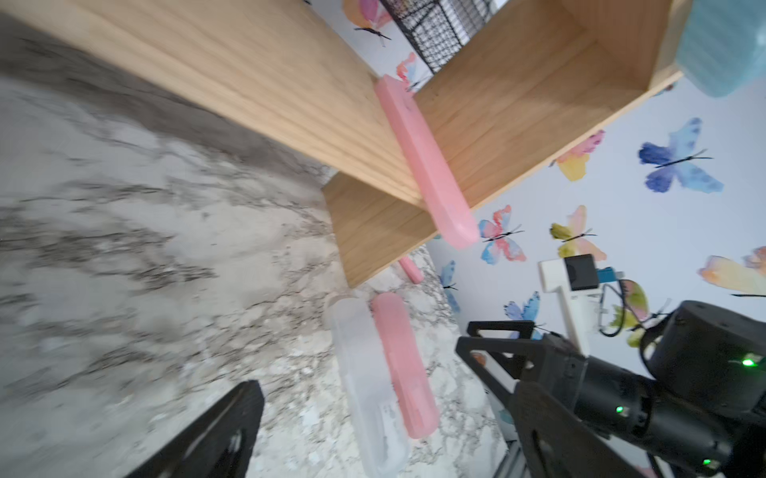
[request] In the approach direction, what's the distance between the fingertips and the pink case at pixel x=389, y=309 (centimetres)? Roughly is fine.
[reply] About 32 cm.
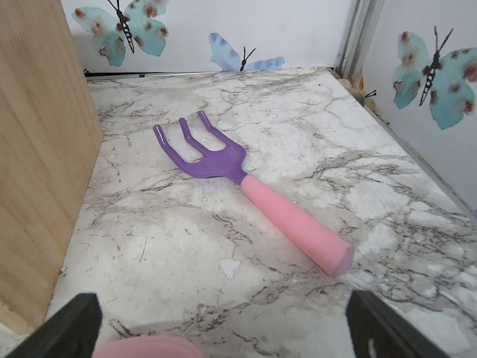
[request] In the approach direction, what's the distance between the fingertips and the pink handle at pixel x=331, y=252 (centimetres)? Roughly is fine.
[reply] About 8 cm.
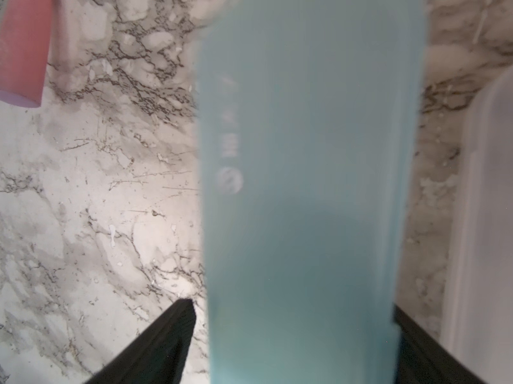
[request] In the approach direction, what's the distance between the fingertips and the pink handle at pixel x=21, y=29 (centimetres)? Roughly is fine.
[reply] About 12 cm.
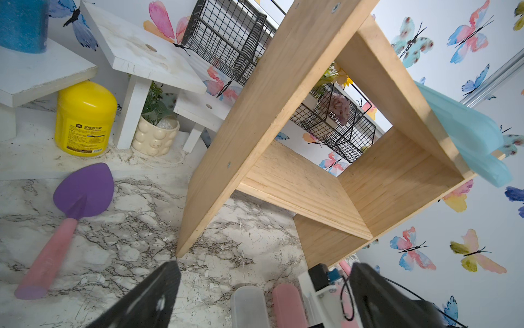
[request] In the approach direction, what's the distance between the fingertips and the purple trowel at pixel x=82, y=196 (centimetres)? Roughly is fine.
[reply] About 19 cm.
